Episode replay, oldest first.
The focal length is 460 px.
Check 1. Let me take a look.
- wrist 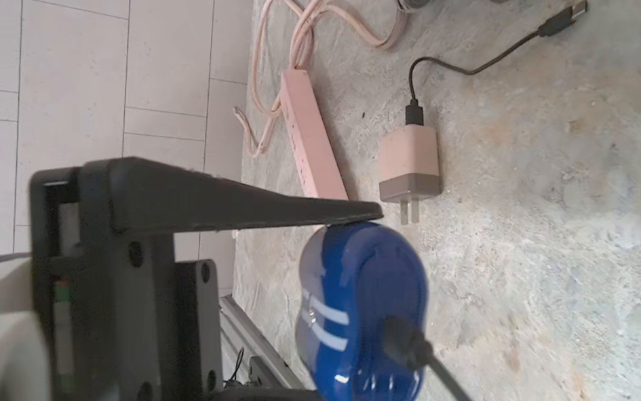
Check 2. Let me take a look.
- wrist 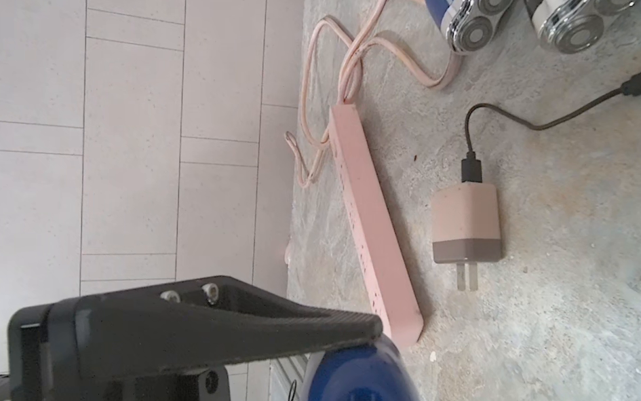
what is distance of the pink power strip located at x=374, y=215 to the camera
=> About 38.7 centimetres
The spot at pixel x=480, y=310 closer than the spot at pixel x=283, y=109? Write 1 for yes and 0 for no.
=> 1
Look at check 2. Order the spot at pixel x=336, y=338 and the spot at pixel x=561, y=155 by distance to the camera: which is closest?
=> The spot at pixel x=336, y=338
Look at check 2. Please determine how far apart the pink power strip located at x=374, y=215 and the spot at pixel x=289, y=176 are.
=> About 40.6 centimetres
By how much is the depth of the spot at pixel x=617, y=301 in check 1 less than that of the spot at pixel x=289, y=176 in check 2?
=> 58.2 centimetres
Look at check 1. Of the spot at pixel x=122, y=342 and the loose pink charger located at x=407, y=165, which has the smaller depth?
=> The spot at pixel x=122, y=342
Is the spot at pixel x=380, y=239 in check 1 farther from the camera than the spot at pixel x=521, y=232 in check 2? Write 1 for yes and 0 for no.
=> 0
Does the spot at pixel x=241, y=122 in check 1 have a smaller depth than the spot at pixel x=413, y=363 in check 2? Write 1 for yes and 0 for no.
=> 0
